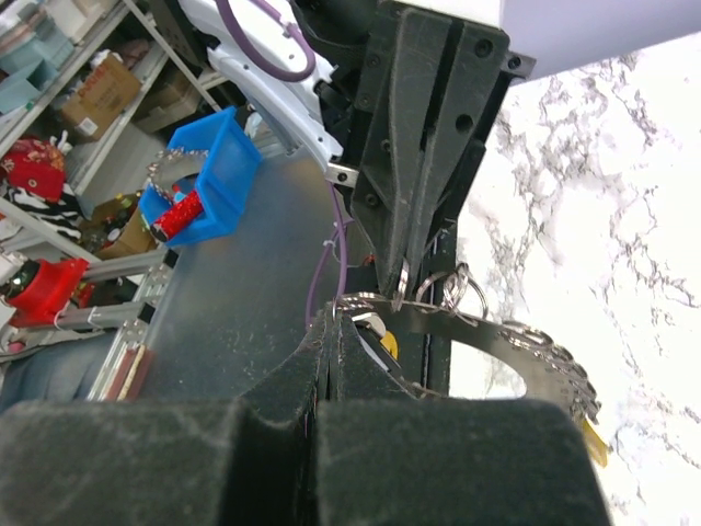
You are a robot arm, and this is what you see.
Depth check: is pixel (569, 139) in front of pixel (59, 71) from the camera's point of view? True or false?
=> True
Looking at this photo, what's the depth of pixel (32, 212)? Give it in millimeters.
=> 1716 millimetres
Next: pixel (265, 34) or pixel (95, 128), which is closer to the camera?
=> Pixel (265, 34)
